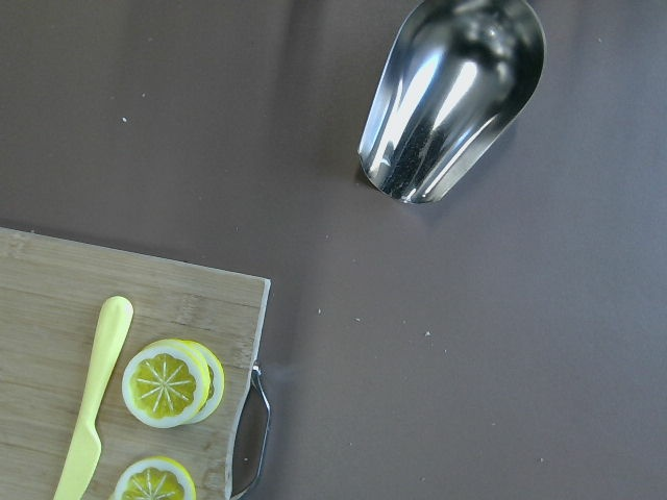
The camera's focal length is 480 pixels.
<question>What's the camera depth reading for the metal scoop at 451,94?
A) 0.076 m
B) 0.325 m
C) 0.037 m
D) 0.158 m</question>
<answer>B)</answer>
<question>At what distance from the camera does the surface at 393,170 appear?
A) 0.337 m
B) 0.501 m</question>
<answer>A)</answer>
<question>How far from the camera would you say the surface at 154,343 is?
A) 0.091 m
B) 0.048 m
C) 0.175 m
D) 0.334 m</question>
<answer>D)</answer>
<question>What's the distance to the surface at 641,49 from the camera position?
A) 0.340 m
B) 0.089 m
C) 0.174 m</question>
<answer>A)</answer>
<question>For this image, determine the depth of the surface at 80,99.
A) 0.364 m
B) 0.754 m</question>
<answer>A)</answer>
